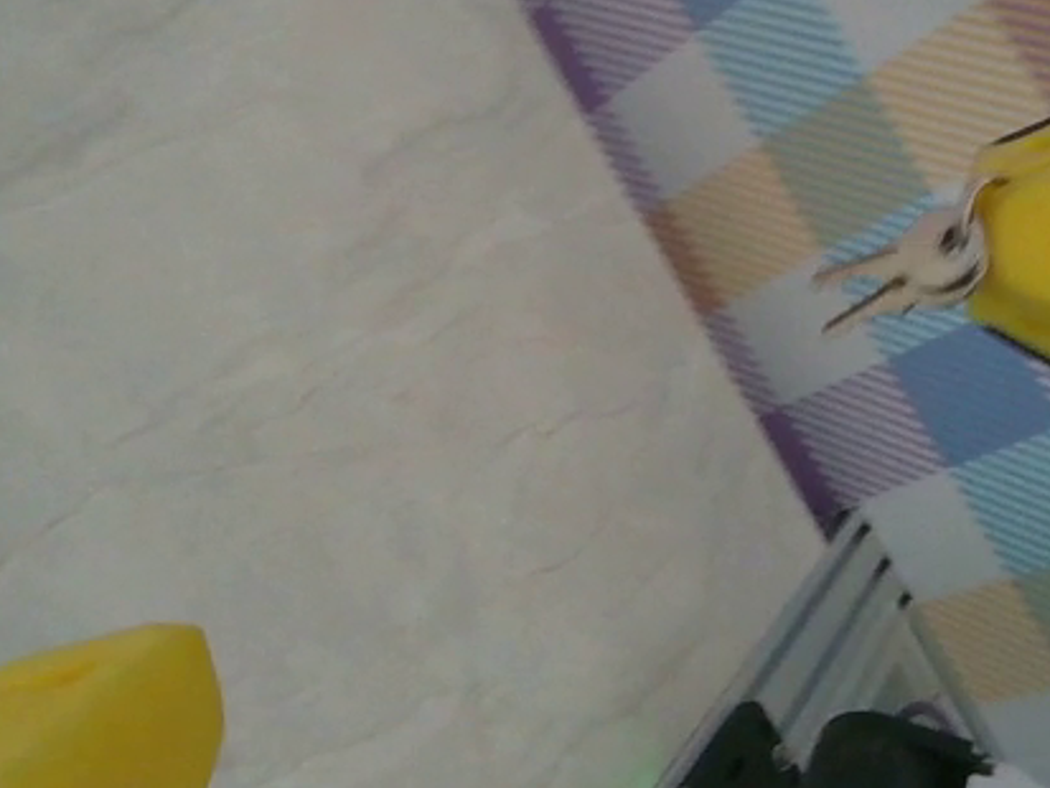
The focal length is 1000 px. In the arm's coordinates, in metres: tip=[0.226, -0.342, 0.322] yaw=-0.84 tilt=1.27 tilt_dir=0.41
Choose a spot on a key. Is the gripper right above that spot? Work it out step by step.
Key: pixel (908, 270)
Spot straight below the gripper: below the picture
Gap right in the picture ≈ 0.045 m
Gap up in the picture ≈ 0.070 m
Picture right, in the arm's axes = (cos(yaw), sin(yaw)) = (cos(-0.84), sin(-0.84)) = (0.667, -0.745)
Picture up, in the arm's axes = (-sin(yaw), cos(yaw)) = (0.745, 0.667)
Move = gap right × picture right + gap up × picture up = 0.045 × (0.667, -0.745) + 0.070 × (0.745, 0.667) = (0.082, 0.013) m
New position = tip + move = (0.226, -0.342) + (0.082, 0.013) = (0.308, -0.329) m
Length of the move = √(0.082² + 0.013²) = 0.083 m
Lined up (within 0.02 m)? 0.083 ≥ 0.02, so no
